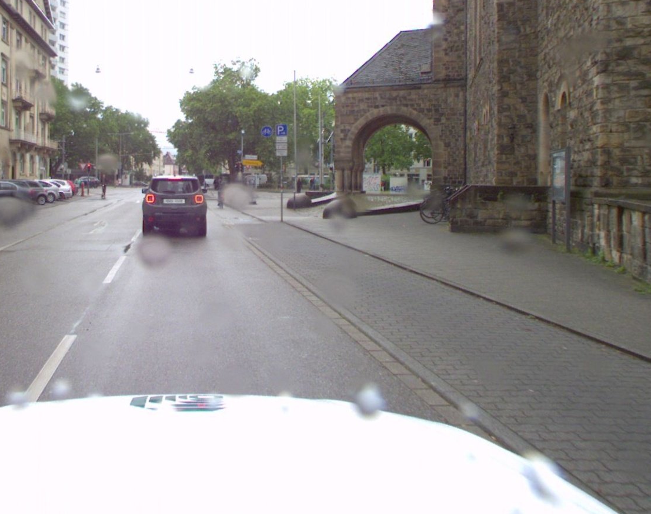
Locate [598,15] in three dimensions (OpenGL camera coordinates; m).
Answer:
(4.74, 4.39, -11.60)

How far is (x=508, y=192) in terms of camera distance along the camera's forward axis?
53.6 feet

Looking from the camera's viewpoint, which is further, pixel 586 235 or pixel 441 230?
pixel 441 230

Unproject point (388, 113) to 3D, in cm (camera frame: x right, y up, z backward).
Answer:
(330, 826, -3443)

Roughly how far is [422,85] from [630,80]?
23.2 m

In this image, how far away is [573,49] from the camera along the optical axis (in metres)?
13.7

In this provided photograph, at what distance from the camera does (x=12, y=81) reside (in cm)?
4289

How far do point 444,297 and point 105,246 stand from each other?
7572 mm

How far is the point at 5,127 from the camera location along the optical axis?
41.0 meters

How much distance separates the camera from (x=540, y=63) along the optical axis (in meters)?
17.7

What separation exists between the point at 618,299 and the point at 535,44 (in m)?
12.1

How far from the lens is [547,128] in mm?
17842

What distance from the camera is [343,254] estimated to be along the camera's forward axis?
39.0ft

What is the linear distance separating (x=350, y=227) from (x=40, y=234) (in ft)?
30.1

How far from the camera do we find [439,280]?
9213mm

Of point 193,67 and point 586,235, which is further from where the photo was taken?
point 193,67

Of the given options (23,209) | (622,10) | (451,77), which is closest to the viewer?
(622,10)

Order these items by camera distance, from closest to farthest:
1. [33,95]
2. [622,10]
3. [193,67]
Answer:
[622,10] < [193,67] < [33,95]

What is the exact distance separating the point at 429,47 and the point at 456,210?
2226 cm

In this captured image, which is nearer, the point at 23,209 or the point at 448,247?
the point at 448,247

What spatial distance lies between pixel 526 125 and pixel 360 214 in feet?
24.9

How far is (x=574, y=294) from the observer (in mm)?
8221

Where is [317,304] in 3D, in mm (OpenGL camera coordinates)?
(-178, -558, -7282)
